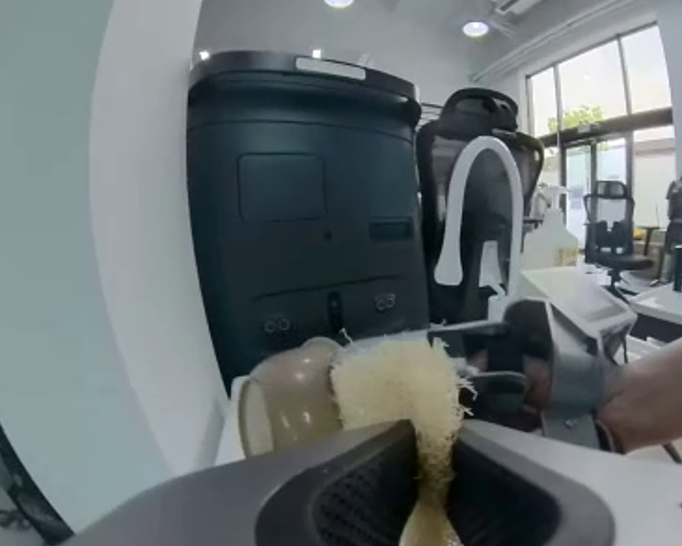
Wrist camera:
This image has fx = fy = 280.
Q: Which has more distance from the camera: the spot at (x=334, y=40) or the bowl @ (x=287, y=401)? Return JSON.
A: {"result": "spot at (x=334, y=40)"}
